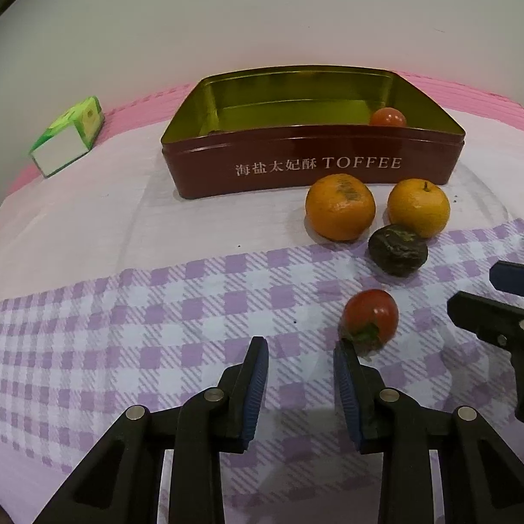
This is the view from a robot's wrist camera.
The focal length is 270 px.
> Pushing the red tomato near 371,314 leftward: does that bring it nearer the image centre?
Yes.
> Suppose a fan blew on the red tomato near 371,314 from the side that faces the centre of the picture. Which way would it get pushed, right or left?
Right.
